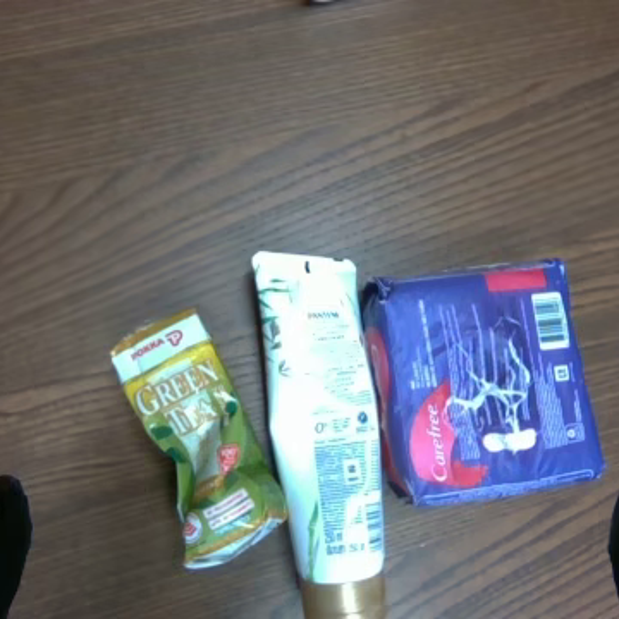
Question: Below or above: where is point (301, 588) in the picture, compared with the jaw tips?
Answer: Below

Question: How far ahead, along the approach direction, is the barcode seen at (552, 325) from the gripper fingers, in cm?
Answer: 21.3 centimeters

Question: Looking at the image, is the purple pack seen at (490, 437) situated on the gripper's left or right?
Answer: Right

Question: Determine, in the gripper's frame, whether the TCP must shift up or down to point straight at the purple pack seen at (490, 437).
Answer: Down

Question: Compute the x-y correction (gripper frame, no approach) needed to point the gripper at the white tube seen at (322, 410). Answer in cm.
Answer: 0.7 centimeters to the right, then 11.8 centimeters down

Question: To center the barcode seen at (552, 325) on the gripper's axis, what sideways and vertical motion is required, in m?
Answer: 0.139 meters to the right, then 0.076 meters down

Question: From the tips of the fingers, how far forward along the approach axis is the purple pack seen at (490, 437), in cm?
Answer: 17.4 centimeters

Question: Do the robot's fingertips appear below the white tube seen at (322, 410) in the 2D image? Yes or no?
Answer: Yes

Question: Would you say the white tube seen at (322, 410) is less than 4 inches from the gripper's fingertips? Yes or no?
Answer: No

